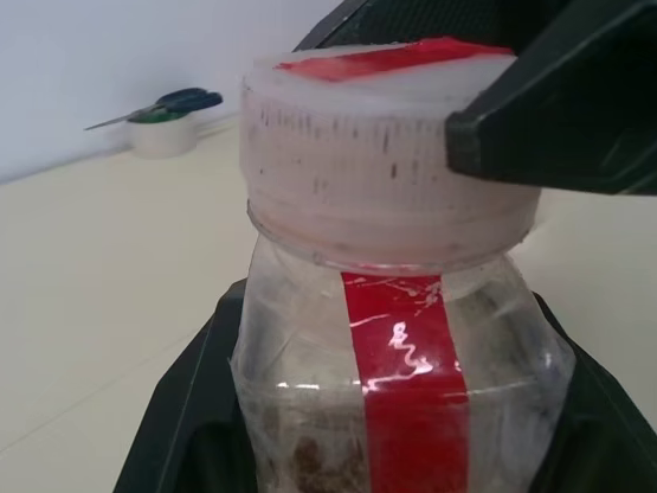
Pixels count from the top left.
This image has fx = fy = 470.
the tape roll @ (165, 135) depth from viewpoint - 23 in
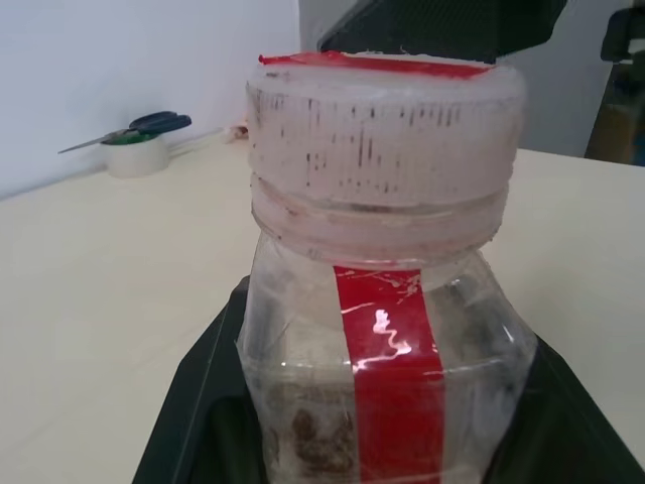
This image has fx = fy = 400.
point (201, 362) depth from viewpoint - 3 in
